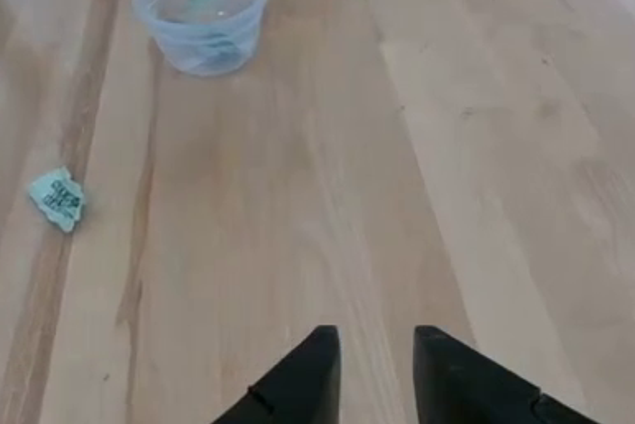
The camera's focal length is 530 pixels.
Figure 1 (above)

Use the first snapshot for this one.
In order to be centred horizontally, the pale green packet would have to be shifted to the right.
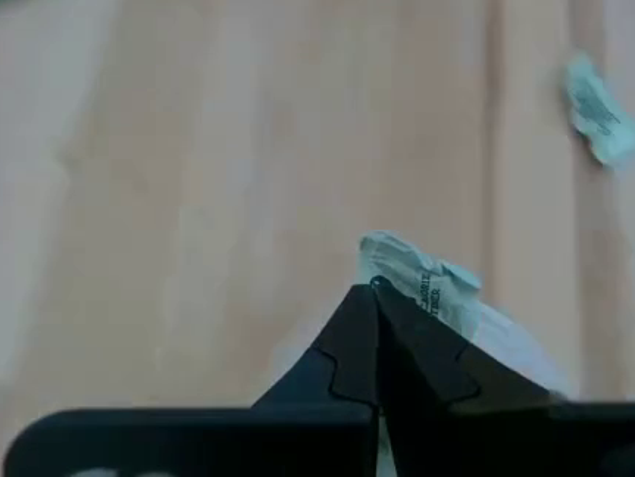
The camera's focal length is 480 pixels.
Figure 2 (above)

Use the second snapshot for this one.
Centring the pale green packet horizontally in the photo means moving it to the left.
